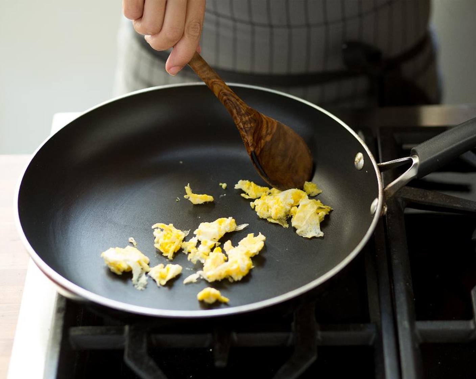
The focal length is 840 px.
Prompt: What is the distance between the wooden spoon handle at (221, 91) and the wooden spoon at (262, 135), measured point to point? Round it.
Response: The direct distance between the wooden spoon handle at (221, 91) and the wooden spoon at (262, 135) works out to 5cm.

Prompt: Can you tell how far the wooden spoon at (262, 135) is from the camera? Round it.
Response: In camera coordinates, the wooden spoon at (262, 135) has a depth of 70cm.

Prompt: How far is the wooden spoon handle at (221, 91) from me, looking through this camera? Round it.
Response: The wooden spoon handle at (221, 91) sits 69cm from the camera.

